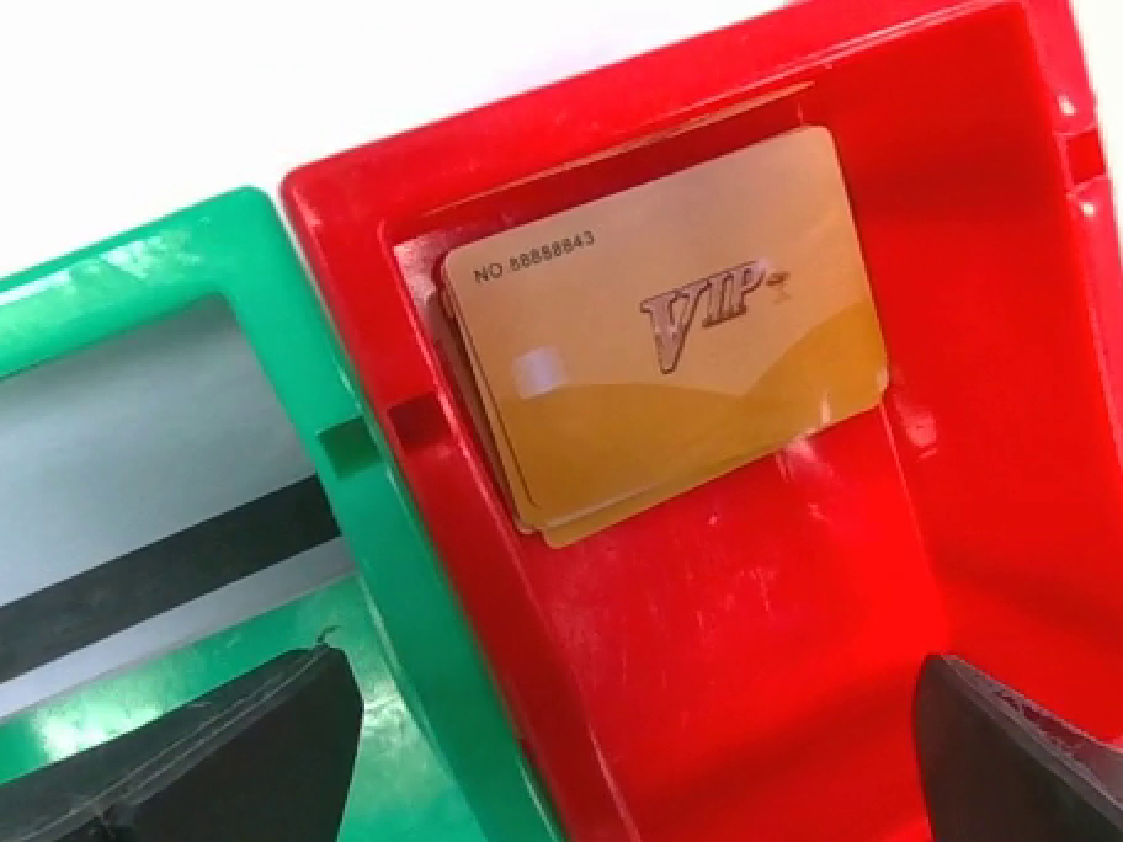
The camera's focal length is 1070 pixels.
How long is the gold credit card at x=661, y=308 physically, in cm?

8.5

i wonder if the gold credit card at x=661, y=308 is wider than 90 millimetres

no

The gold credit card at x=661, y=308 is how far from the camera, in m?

0.218

